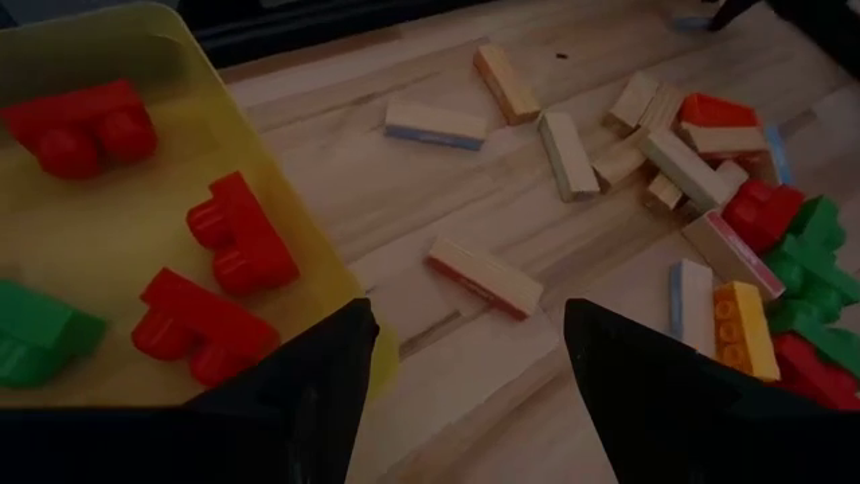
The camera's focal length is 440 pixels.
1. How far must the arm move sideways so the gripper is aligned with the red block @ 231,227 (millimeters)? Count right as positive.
-121
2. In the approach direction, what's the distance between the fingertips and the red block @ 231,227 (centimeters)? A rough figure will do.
13
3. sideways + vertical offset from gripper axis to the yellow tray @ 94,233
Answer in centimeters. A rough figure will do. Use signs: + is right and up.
-21, -2
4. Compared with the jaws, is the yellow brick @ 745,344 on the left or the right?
right
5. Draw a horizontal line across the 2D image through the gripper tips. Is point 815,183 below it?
no
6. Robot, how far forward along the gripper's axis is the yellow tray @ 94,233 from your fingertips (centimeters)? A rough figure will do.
14
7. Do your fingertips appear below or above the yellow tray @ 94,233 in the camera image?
below
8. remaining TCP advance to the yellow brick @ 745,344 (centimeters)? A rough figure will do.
14
